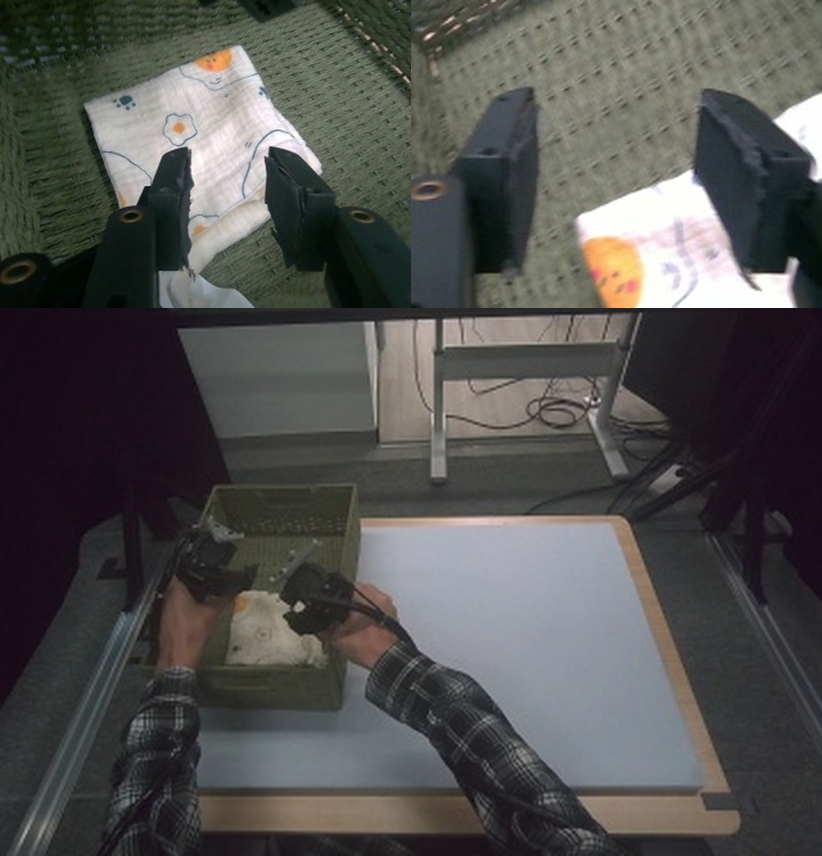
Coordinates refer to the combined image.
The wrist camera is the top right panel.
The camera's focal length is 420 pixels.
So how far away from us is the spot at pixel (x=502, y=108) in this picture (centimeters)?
The depth is 9.4 cm.
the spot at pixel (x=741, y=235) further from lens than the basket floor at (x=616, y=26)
Nope
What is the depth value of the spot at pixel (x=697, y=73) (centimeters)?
Approximately 23.0 cm.
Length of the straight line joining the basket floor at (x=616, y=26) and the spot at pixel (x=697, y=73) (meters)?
roughly 0.062 m
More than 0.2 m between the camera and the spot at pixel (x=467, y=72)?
Yep
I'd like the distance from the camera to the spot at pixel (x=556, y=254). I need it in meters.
Maybe 0.210 m.
